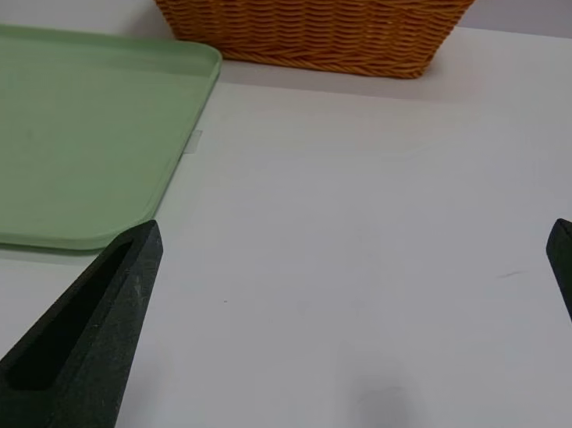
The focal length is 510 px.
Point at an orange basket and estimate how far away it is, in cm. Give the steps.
Location: (355, 23)
Edge pixels: (170, 26), (453, 26)
Apparent span = 453 - 170 = 283 px
Physical span ≈ 23.6 cm
Depth = focal length × physical span / apparent span = 510 × 23.6 / 283 = 42.5 cm
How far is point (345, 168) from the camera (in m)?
0.337
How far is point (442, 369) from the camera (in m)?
0.224
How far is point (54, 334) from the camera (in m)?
0.084
